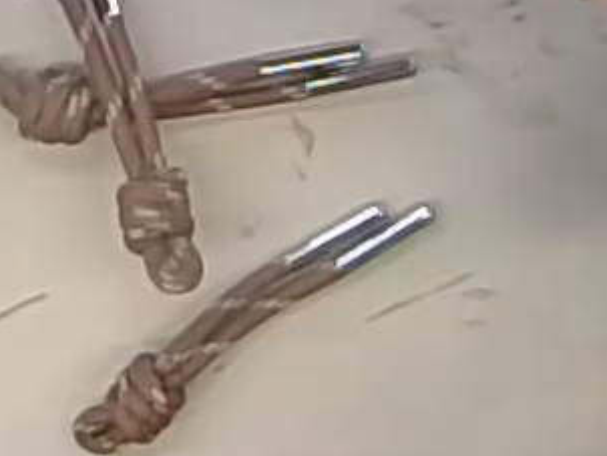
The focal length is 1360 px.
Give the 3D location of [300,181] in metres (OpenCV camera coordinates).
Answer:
(-0.001, -0.010, 0.307)

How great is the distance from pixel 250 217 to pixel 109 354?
0.044 metres

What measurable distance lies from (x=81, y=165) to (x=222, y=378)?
5.7 cm

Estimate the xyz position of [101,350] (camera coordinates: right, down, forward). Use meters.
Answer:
(-0.045, 0.028, 0.305)

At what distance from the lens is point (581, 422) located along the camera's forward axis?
1.026 feet

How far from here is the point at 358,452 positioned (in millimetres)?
308

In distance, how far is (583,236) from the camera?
0.312 meters

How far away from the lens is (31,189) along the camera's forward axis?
30.3cm

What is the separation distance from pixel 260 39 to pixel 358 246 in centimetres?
5.2

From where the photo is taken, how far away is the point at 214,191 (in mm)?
306

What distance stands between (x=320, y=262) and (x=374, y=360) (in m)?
0.026

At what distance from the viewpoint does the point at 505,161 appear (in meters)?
0.311

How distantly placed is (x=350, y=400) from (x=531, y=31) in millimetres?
93

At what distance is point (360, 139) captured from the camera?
0.308 m

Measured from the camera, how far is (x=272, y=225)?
1.010ft

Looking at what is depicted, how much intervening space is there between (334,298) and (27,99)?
0.082m

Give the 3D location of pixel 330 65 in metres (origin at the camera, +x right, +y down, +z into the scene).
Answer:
(0.006, -0.036, 0.300)

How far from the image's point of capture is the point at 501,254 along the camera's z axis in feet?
1.023
